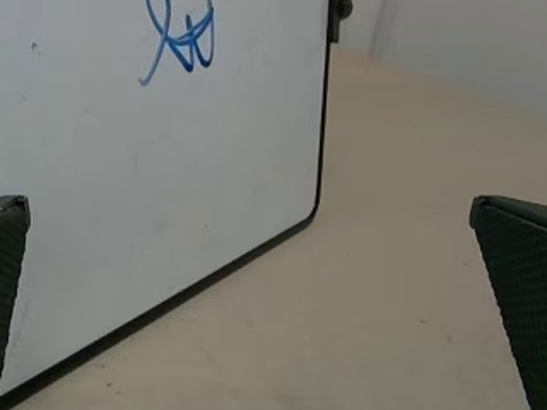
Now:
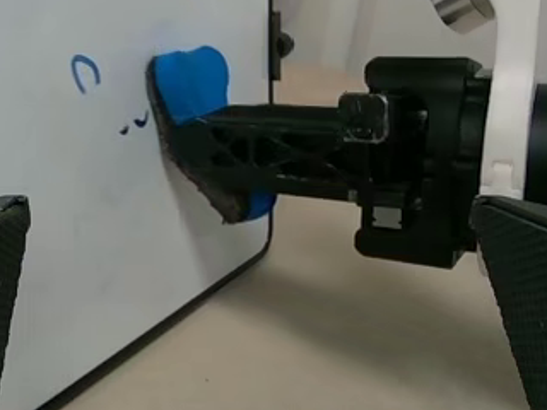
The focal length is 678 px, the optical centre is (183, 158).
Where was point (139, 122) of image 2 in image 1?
[204, 61]
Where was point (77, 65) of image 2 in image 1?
out of view
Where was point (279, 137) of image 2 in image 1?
moved
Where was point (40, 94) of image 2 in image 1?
[111, 19]
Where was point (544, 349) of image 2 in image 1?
on the gripper
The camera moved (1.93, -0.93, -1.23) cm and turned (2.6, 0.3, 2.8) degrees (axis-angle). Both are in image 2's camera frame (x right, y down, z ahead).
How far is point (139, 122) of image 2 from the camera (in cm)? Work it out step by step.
Match in image 1: (204, 61)
Lens distortion: small
Without the rotation = (204, 61) rotated by (-2.6, -0.3, -2.8) degrees = (196, 91)
Parallax in x = 196 - 139 = 57 px
Pixels from centre = 196 - 183 = 13 px
Depth = (focal length * move right - pixels from centre * move ahead) / parallax = (678 * 1.93 - 13 * (-1.23)) / 57 = (1308.54 - (-15.99)) / 57 = 1324.53 / 57 = 23.2 cm
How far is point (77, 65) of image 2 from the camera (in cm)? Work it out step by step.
Match in image 1: out of view, so can't triangulate
Estimated depth: about 20.2 cm
